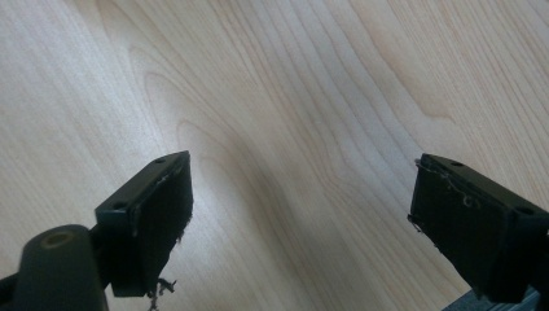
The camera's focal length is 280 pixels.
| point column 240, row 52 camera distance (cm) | 14.8 |
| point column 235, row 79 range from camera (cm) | 14.9 |
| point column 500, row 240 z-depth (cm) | 6.4 |
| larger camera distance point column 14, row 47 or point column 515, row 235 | point column 14, row 47 |
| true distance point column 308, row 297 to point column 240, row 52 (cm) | 13.9 |
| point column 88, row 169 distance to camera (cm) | 14.2 |
